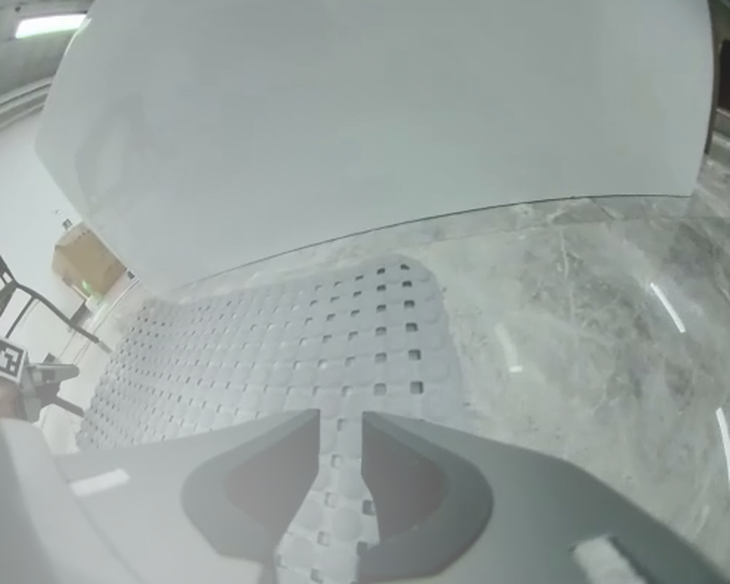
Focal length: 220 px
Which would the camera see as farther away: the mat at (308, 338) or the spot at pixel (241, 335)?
spot at pixel (241, 335)
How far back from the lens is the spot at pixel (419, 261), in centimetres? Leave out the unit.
25.8
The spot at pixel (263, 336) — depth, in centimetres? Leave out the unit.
24.8
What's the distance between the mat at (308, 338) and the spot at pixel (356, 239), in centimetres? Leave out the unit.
17.8
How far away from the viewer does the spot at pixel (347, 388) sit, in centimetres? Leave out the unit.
17.5
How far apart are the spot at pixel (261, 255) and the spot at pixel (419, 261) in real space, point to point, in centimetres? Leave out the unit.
28.8
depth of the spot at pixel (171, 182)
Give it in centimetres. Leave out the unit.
27.5
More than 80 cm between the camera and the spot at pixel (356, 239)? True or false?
false
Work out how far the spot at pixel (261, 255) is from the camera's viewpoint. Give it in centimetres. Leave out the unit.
38.6
